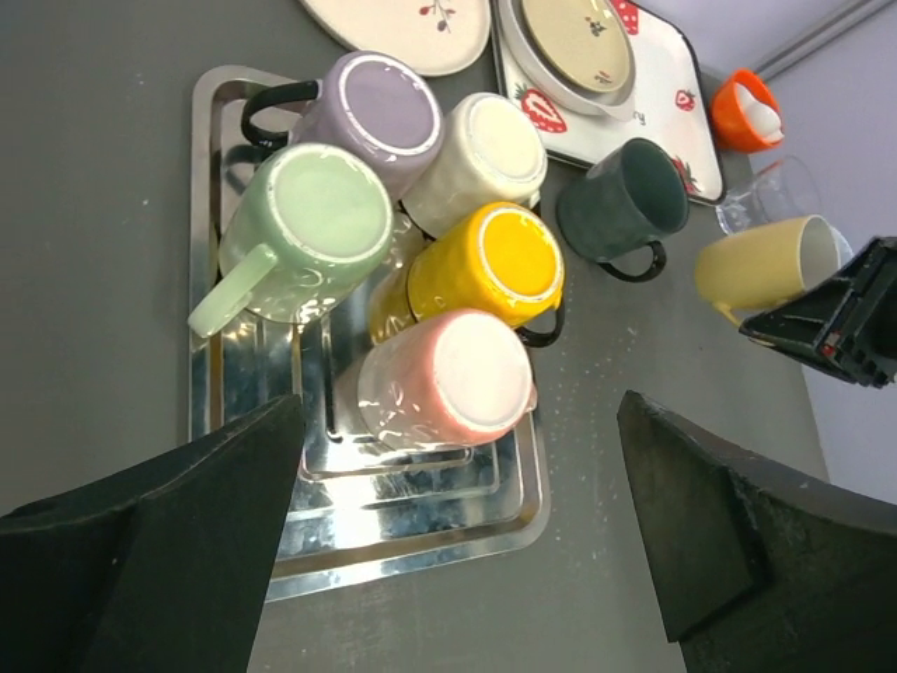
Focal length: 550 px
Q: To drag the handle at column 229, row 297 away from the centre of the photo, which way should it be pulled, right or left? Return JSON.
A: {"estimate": "left"}
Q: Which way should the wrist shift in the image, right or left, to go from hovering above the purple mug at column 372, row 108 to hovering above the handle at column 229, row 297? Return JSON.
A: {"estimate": "left"}
